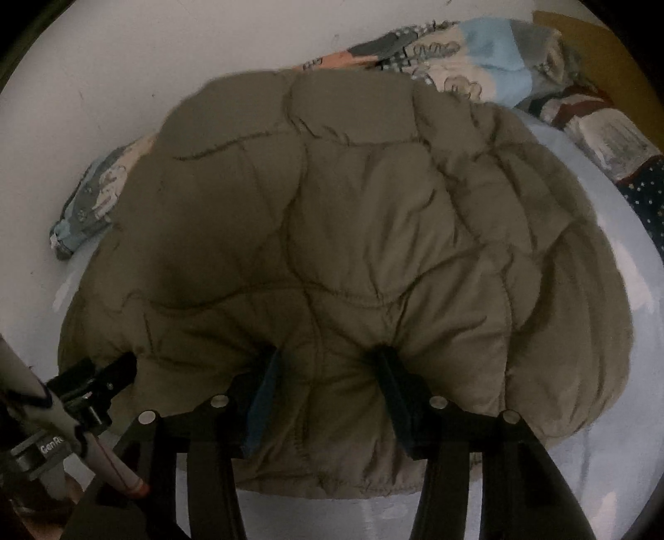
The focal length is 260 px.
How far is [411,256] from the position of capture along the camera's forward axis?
120 mm

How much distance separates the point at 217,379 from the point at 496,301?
0.463 ft

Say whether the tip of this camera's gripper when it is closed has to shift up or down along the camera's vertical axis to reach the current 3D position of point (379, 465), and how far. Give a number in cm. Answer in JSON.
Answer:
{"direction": "down", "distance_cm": 4.7}

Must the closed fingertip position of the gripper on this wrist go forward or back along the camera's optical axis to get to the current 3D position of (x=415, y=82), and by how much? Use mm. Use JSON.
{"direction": "forward", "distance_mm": 27}

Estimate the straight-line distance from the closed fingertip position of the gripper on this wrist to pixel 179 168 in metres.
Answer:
0.148

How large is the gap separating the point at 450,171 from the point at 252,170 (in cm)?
12.2

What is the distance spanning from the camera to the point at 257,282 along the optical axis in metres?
0.123

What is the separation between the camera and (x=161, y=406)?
9.9cm

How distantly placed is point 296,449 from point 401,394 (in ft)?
0.188

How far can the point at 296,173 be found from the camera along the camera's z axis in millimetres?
133

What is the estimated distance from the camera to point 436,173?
13.7 cm

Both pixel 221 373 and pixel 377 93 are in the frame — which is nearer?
pixel 221 373

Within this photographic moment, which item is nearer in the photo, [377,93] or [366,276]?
[366,276]

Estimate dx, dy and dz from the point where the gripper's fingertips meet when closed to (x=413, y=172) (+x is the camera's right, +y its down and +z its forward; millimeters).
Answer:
(48, -102, 1)

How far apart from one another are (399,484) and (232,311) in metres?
0.119

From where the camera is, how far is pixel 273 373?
0.330 feet

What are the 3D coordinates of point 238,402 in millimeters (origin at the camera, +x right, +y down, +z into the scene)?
(-30, 40, 76)

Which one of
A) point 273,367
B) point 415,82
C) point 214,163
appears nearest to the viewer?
point 273,367

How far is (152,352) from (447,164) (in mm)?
211

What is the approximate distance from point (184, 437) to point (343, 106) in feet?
0.647

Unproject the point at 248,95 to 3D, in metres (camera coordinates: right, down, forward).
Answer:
(-0.058, -0.137, 0.139)

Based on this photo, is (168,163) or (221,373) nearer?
(221,373)

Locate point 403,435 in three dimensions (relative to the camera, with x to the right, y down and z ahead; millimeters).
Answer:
(25, 49, 72)

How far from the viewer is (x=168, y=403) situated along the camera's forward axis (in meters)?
0.099

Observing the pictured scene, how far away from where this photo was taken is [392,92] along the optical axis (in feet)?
0.492

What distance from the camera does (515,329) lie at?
10.7 cm

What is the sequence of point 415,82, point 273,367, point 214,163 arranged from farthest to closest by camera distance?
point 415,82, point 214,163, point 273,367
